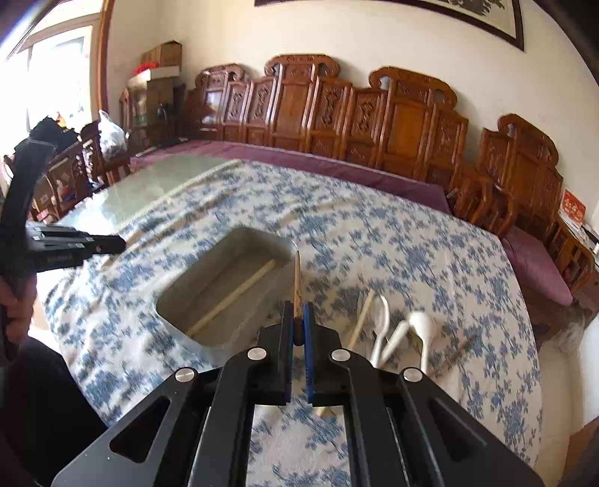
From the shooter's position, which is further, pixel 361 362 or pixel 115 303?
pixel 115 303

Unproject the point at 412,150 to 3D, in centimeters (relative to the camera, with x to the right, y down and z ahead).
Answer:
(63.6, -56.8, 108.0)

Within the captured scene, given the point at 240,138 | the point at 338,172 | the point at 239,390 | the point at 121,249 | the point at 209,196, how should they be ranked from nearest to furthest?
1. the point at 239,390
2. the point at 121,249
3. the point at 209,196
4. the point at 338,172
5. the point at 240,138

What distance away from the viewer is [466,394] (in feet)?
0.692

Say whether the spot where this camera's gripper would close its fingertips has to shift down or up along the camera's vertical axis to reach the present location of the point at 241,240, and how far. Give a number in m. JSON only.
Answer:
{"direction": "up", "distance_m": 0.058}

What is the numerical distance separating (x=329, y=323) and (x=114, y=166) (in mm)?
1913

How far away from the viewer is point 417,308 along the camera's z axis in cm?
33.3

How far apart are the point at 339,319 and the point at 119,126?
2227mm

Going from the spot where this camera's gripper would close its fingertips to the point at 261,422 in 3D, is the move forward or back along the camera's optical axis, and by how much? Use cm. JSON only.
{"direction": "forward", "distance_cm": 7.0}

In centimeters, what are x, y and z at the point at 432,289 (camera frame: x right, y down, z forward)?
(24.6, 6.6, 36.8)

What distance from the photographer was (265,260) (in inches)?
15.46

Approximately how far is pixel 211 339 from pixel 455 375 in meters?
0.345

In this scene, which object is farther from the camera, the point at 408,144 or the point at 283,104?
the point at 283,104

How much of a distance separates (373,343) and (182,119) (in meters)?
2.194

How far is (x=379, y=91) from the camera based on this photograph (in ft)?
3.331

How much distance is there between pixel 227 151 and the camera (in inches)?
50.67

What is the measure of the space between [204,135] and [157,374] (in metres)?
1.857

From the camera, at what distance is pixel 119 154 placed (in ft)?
4.225

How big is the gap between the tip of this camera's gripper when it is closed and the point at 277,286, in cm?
17.5

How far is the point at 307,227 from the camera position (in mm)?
486

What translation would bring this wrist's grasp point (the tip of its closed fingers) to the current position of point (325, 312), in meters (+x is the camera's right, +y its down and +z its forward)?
(0.038, 0.050, 0.194)

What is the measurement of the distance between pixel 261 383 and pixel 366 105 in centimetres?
141.1

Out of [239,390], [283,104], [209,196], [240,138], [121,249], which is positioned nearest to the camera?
[239,390]

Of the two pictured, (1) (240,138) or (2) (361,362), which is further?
(1) (240,138)

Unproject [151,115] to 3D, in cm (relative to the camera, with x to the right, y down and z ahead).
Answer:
(-120.3, -112.4, 135.1)

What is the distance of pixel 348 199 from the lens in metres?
0.603

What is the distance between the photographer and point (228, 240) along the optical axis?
369 mm
